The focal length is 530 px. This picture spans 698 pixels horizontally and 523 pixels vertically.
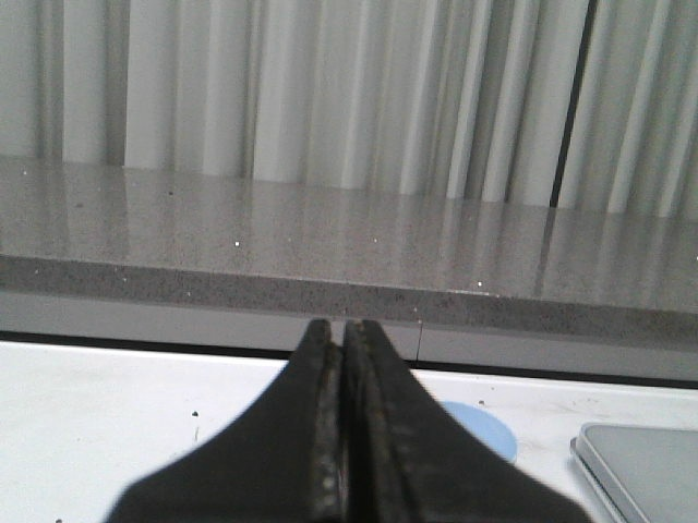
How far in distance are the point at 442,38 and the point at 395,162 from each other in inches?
10.82

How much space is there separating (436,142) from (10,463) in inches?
38.90

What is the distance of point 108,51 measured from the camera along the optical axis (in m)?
1.128

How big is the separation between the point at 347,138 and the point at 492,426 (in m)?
0.860

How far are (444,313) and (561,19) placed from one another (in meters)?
0.823

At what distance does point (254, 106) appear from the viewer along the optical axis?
1176 mm

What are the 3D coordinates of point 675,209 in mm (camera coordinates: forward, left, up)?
(1220, -737, 62)

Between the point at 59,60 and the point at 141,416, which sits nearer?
the point at 141,416

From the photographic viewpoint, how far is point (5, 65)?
1.106m

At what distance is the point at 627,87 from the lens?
3.805 ft

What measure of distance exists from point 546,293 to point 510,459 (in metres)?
0.301

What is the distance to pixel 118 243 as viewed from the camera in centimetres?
63.4

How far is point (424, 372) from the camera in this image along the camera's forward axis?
0.604m

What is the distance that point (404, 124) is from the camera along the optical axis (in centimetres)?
116.3

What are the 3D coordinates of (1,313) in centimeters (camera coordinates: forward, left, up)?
(58.3, 37.7, -8.2)

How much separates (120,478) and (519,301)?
0.416 meters

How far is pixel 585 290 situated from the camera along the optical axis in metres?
0.634

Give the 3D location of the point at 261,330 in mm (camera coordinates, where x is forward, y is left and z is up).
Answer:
(595, 99, -104)

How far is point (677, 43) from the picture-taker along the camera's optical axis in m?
1.143

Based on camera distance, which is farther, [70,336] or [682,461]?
[70,336]

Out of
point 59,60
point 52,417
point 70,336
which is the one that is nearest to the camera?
point 52,417

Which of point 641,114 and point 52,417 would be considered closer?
point 52,417

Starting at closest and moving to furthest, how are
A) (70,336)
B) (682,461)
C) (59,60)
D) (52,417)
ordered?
(682,461), (52,417), (70,336), (59,60)
